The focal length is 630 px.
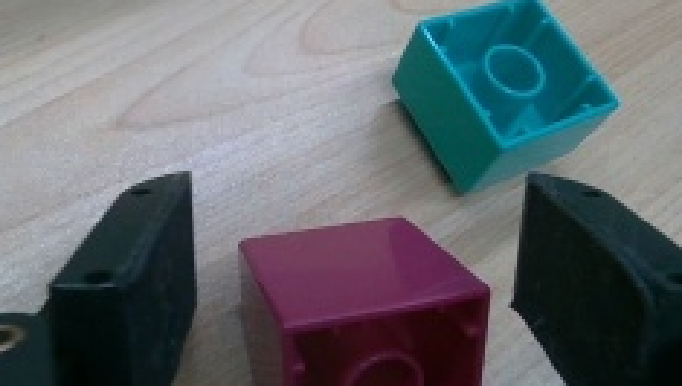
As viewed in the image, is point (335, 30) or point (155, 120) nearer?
point (155, 120)

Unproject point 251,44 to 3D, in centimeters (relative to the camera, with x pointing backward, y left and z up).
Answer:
(-14.4, 2.1, 3.4)

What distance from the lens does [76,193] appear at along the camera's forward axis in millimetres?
117

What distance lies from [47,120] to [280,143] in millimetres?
47

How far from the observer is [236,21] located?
146mm

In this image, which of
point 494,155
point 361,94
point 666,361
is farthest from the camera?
point 361,94

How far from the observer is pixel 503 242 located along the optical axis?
0.135 m

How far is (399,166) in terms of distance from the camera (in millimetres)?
138

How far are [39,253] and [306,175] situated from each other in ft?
0.176

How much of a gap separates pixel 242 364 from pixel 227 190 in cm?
3.4

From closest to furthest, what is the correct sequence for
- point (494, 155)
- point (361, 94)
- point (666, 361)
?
point (666, 361) → point (494, 155) → point (361, 94)

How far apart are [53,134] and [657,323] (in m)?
0.107

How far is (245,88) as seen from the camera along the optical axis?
137mm

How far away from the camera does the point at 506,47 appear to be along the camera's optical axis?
0.131 metres

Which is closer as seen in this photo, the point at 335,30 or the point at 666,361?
the point at 666,361

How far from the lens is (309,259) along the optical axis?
0.101m

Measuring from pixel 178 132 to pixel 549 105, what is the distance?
7.9 centimetres

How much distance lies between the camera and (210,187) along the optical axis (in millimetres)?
124

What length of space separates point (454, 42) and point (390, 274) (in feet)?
0.222

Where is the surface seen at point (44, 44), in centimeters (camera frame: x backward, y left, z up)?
(-13.0, 6.3, 3.2)

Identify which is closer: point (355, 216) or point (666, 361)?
point (666, 361)

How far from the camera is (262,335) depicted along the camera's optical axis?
0.097 metres

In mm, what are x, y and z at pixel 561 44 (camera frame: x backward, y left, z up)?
(-136, -46, 31)
